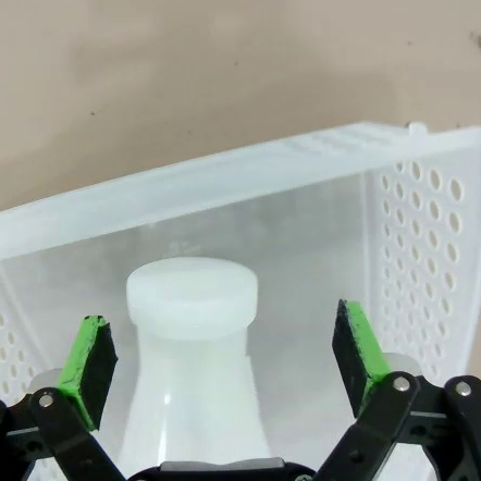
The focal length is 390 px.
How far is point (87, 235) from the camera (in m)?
0.10
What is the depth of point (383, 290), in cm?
19.9
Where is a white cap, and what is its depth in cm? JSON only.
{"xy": [181, 298], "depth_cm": 13.4}
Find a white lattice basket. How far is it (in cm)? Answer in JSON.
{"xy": [372, 213], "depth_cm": 18.5}
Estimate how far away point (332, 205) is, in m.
0.18
